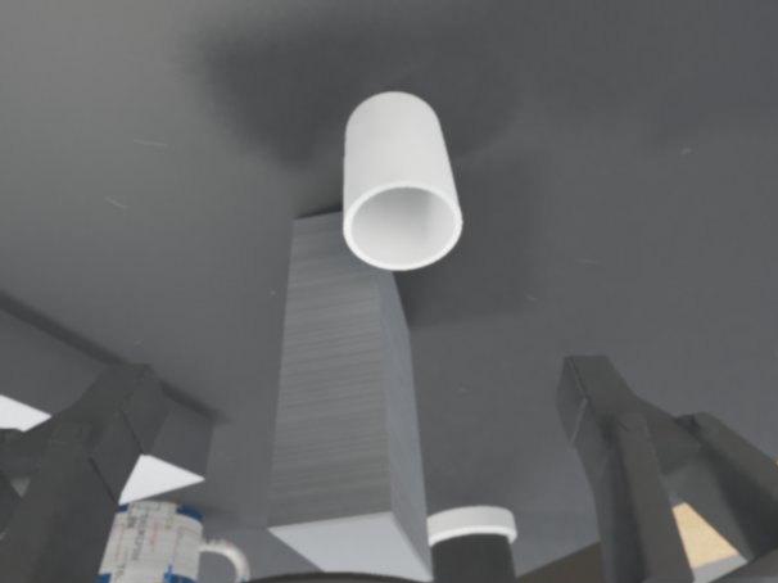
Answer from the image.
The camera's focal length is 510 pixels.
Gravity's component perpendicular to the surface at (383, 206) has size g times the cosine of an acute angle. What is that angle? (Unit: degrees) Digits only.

89

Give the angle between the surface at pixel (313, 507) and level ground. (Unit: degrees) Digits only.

90

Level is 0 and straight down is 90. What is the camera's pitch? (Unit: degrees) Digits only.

41

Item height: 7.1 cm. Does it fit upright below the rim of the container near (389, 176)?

no

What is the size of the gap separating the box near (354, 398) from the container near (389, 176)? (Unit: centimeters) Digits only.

1.2

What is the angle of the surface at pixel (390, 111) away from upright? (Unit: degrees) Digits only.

2

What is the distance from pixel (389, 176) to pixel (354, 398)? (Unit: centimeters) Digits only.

5.8

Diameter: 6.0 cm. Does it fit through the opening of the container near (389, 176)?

no

